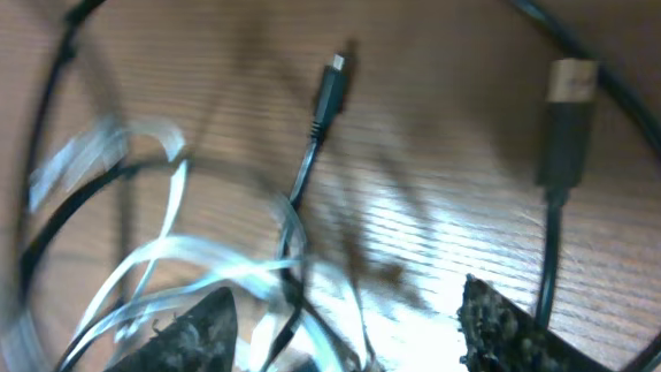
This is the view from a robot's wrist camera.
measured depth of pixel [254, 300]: 19.2 cm
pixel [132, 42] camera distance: 20.3 cm
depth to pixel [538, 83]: 12.2 cm
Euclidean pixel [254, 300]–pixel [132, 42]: 15.2 cm
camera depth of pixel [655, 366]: 11.8 cm
